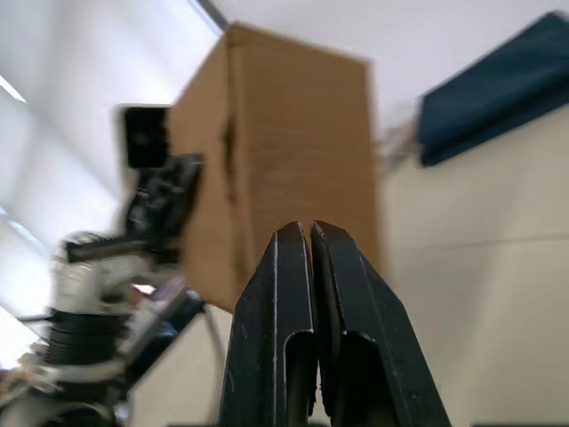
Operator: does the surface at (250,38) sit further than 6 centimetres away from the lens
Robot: Yes.
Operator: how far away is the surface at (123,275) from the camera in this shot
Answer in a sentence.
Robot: Looking through the camera, the surface at (123,275) is about 26.9 centimetres away.
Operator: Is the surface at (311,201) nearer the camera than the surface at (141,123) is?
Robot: Yes.
